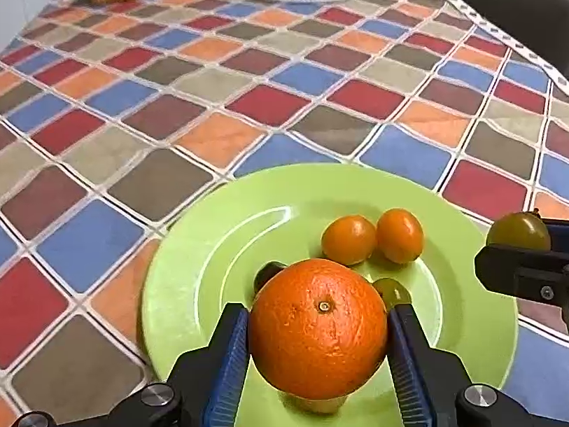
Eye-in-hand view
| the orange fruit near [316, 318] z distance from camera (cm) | 10.2 |
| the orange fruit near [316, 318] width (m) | 0.035 |
